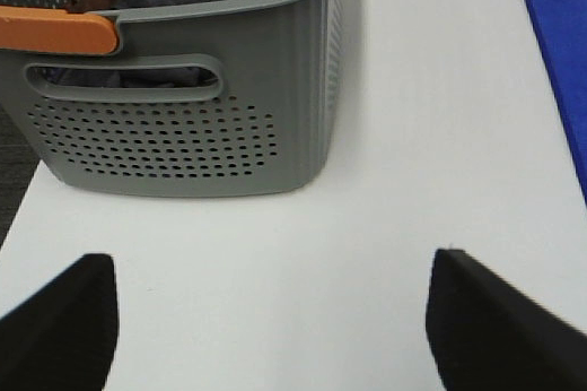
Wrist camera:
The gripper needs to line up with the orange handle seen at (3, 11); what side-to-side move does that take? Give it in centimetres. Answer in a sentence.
The horizontal offset in the image from the tool tip to the orange handle seen at (3, 11) is 14.1 cm left.
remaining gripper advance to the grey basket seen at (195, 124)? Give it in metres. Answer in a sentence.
In the pointing direction, the distance still to close between the jaws and the grey basket seen at (195, 124) is 0.248 m.
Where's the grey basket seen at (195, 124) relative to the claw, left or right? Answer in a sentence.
The grey basket seen at (195, 124) is positioned to the gripper's left.
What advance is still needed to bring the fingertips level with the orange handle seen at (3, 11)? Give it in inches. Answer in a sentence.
Only counting the approach direction, the orange handle seen at (3, 11) is forward of the fingertip plane by 8.2 in.
